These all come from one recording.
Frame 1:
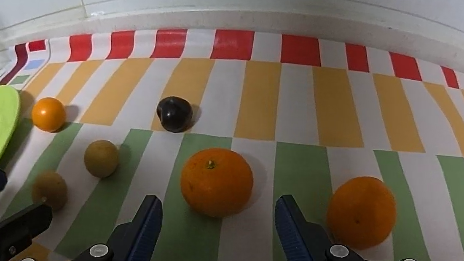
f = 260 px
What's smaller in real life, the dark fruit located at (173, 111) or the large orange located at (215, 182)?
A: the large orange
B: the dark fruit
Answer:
B: the dark fruit
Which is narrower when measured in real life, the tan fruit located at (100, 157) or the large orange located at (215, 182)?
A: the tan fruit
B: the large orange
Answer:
A: the tan fruit
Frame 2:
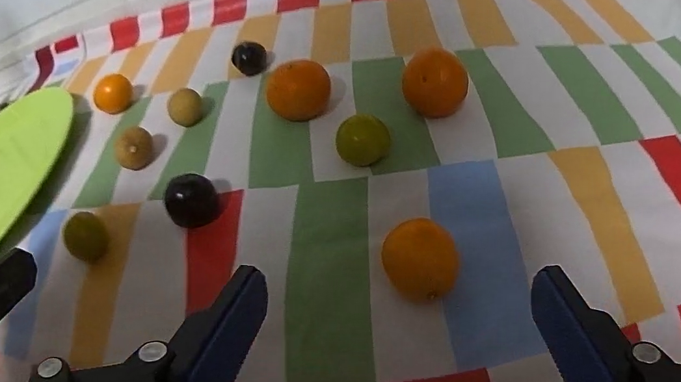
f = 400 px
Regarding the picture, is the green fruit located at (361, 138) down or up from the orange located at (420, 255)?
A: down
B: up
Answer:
B: up
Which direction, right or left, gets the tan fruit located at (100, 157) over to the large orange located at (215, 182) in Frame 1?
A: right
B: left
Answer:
A: right
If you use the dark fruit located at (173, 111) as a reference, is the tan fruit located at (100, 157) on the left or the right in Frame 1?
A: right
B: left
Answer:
B: left
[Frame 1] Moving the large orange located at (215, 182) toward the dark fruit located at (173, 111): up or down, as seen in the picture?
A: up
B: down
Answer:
A: up
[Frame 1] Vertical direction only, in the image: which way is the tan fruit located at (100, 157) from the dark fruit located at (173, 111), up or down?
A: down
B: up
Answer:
A: down
